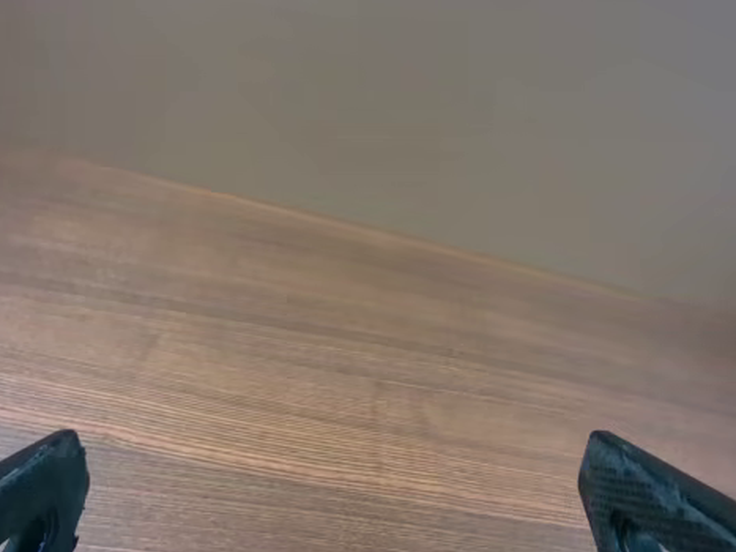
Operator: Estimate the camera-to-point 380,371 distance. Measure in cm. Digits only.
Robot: 40.0
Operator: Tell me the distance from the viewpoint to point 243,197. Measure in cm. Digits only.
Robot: 59.5
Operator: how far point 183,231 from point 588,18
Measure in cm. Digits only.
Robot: 45.3
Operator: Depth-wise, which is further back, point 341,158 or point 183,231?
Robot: point 341,158
